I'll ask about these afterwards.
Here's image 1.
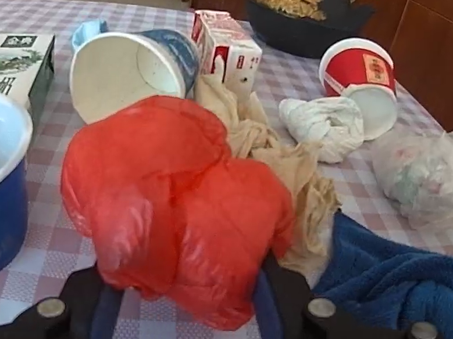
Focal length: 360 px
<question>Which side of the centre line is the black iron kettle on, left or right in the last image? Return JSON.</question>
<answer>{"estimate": "right"}</answer>
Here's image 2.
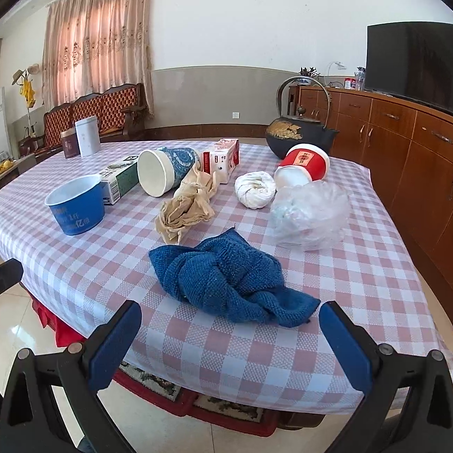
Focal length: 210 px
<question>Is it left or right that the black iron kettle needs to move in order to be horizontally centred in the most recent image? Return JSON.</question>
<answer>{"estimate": "left"}</answer>
